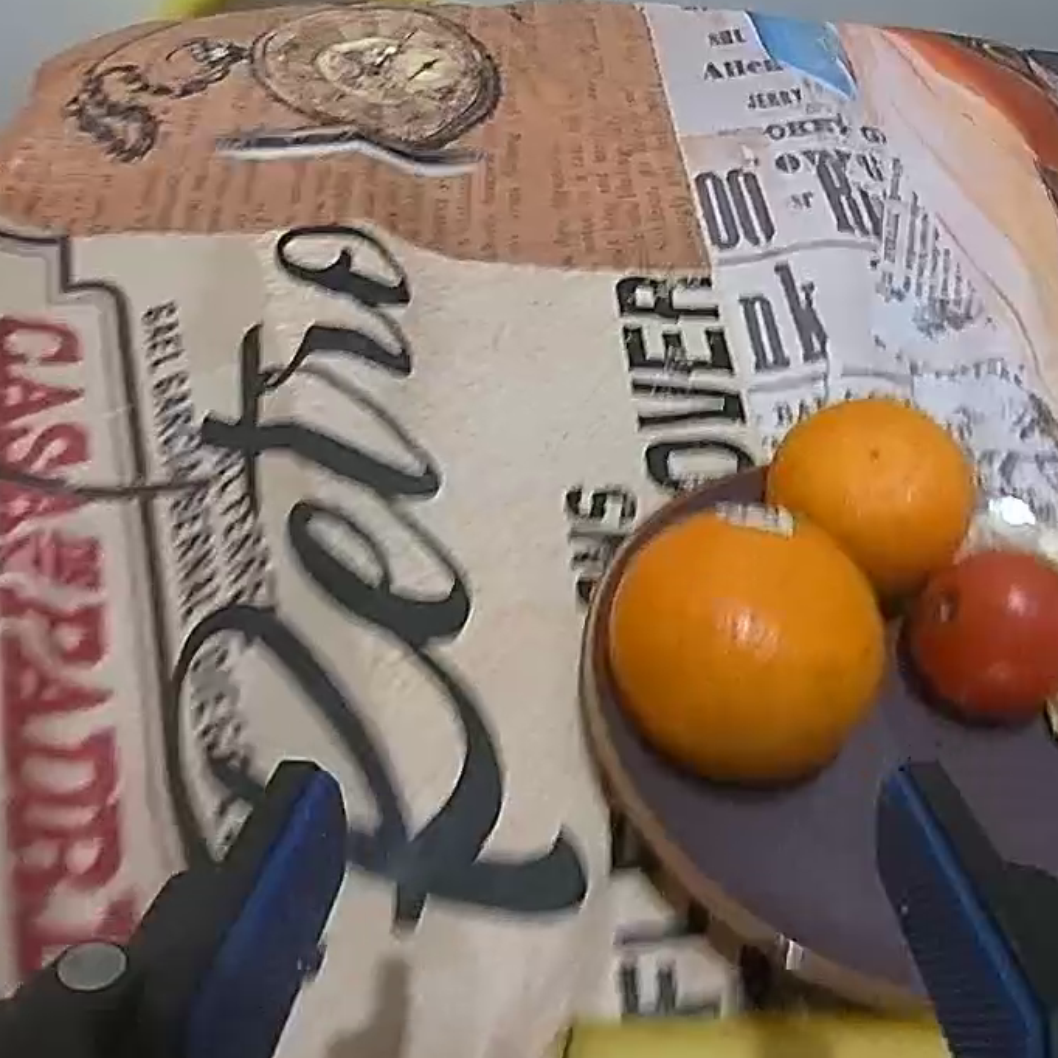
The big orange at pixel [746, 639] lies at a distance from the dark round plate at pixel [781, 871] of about 2.2 in.
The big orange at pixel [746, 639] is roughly 2.5 in across.
